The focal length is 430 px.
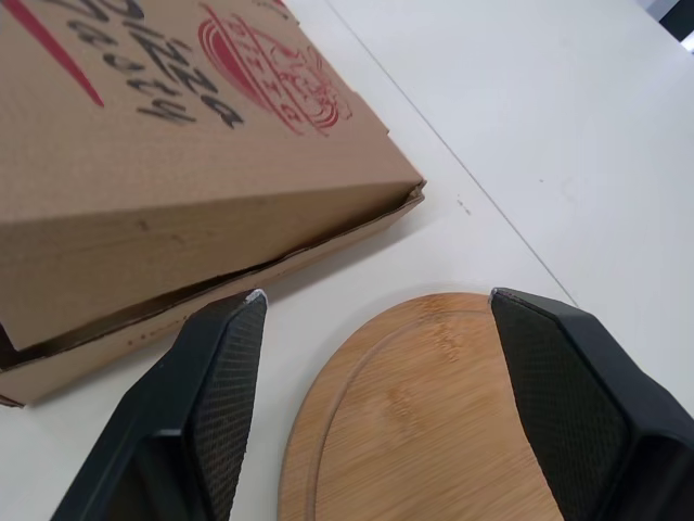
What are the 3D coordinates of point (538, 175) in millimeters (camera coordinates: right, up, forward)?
(142, 63, 314)

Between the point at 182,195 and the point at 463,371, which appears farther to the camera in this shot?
the point at 463,371

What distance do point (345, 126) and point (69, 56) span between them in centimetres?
12.0

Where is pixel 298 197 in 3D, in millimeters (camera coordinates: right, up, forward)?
(-18, 23, 152)

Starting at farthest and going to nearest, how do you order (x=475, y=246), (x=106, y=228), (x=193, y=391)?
(x=475, y=246)
(x=106, y=228)
(x=193, y=391)

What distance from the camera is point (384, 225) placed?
22.7cm

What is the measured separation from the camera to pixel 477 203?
0.283m

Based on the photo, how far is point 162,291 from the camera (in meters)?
0.135

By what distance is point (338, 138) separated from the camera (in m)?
0.199

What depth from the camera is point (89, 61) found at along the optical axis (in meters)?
0.122

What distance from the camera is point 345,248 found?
0.759 feet

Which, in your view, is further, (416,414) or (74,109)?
(416,414)

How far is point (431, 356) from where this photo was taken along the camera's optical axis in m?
0.210

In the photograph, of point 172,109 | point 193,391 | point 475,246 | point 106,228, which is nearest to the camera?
point 193,391

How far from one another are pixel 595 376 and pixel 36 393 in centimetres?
17.4

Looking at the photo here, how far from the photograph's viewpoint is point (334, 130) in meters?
0.202

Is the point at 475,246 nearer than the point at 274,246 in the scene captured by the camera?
No

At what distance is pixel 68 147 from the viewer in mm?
100

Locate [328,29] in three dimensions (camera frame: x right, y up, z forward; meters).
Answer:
(-0.016, 0.174, 0.317)

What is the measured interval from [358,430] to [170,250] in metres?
0.114

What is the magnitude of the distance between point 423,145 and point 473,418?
0.179 metres

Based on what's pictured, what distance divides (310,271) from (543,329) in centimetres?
15.4
